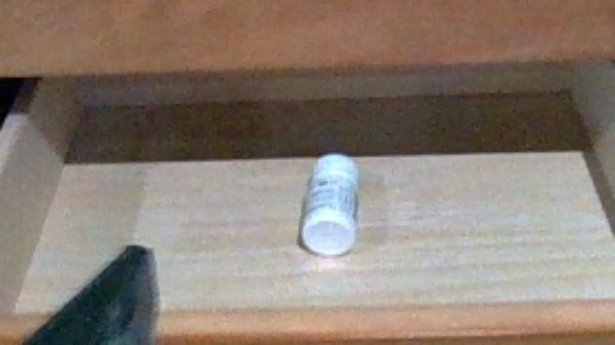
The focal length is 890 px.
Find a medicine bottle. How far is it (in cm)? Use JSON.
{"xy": [330, 202], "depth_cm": 48.5}
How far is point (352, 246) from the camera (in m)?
0.49
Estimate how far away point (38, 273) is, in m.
0.48
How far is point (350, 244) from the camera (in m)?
0.49
